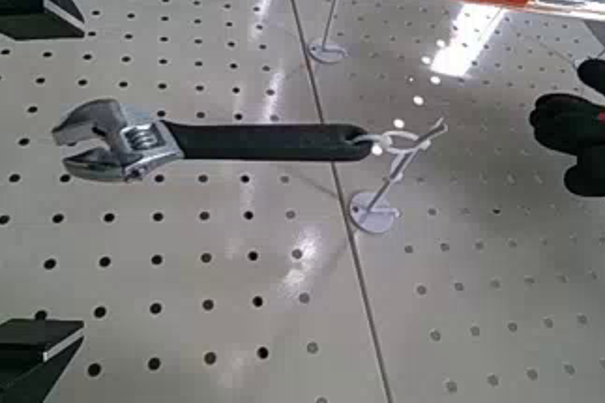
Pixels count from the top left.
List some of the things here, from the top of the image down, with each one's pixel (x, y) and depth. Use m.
- black handled adjustable wrench: [137, 143], 0.177 m
- white pegboard hook: [371, 212], 0.289 m

